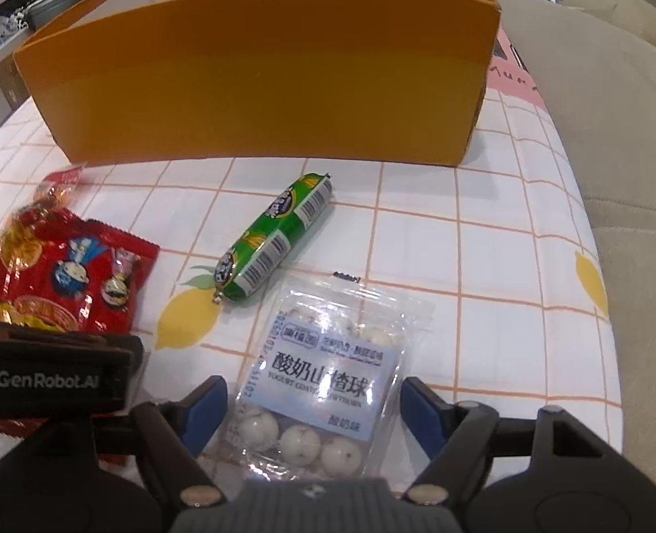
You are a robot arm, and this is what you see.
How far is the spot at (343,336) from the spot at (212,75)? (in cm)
15.9 centimeters
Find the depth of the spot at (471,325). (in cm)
17.7 centimeters
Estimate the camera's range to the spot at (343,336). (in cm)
14.5 centimeters
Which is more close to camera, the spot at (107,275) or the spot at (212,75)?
The spot at (107,275)
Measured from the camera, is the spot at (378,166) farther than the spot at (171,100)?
Yes
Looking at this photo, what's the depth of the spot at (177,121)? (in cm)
21.9 centimeters
